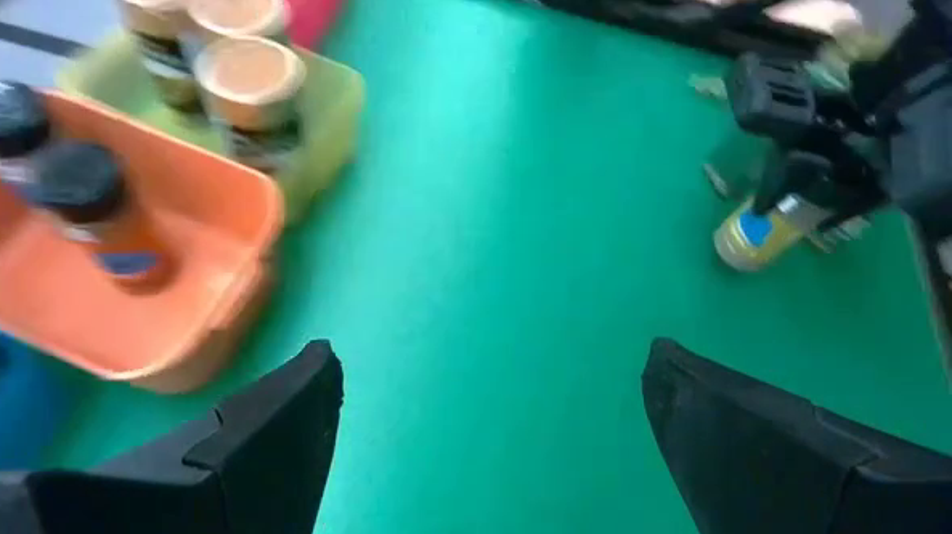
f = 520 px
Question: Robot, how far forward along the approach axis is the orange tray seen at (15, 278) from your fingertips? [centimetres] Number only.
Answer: 23.2

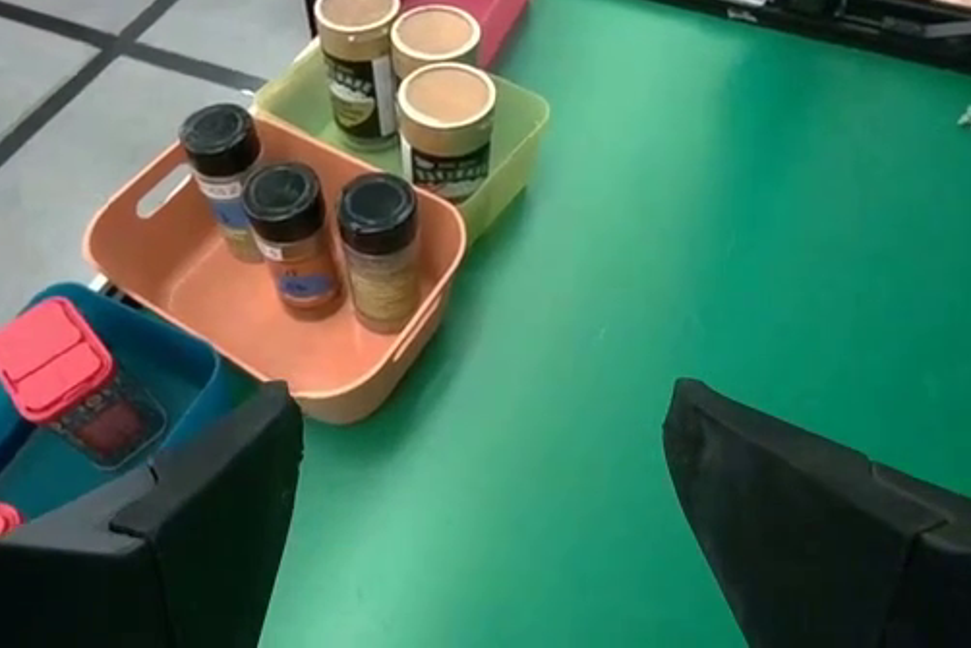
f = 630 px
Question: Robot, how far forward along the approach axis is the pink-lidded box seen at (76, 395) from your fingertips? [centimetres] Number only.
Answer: 18.1

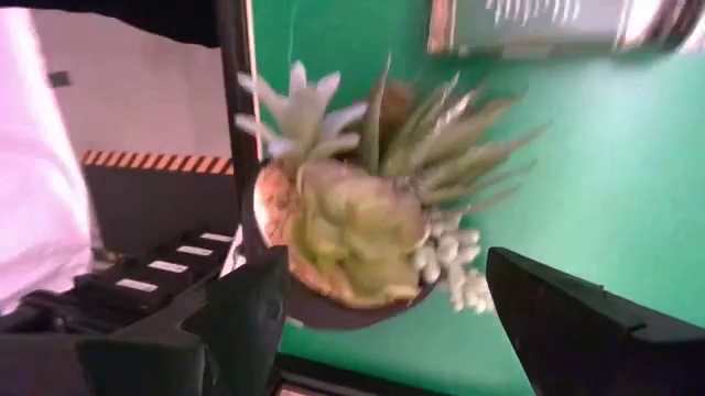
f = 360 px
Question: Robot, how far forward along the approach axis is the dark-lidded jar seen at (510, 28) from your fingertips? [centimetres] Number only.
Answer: 9.6

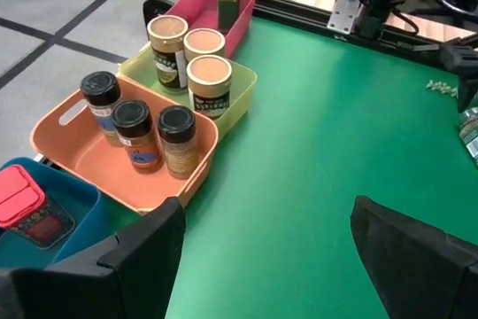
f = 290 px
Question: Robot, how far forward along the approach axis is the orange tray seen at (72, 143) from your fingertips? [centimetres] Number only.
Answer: 28.7

